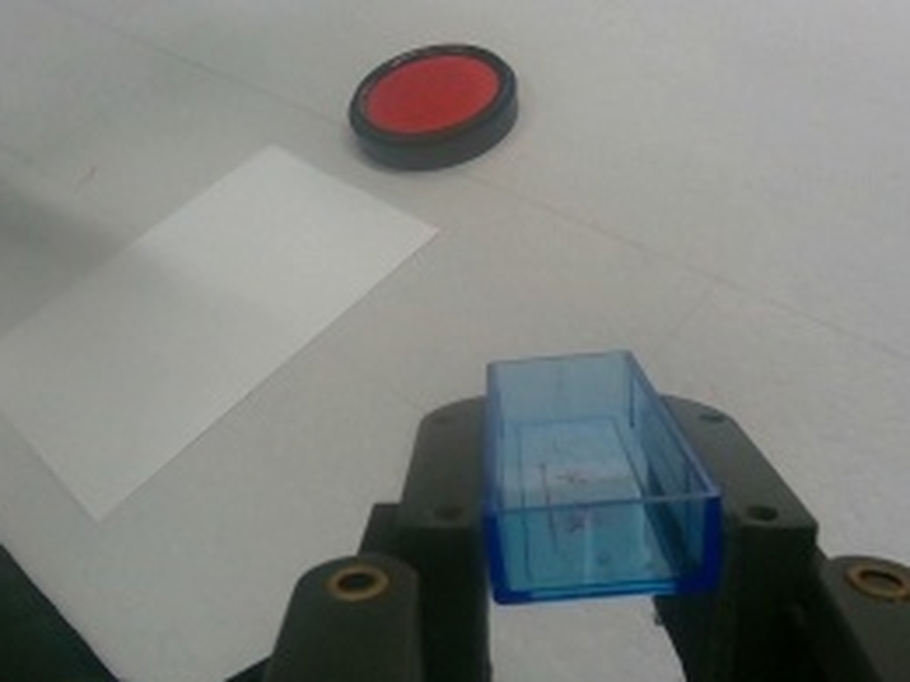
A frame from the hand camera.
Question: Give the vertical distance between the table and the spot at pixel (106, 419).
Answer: About 0.0 cm

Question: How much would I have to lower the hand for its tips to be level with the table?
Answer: About 8.5 cm

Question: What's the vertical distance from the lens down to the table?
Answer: About 18.2 cm

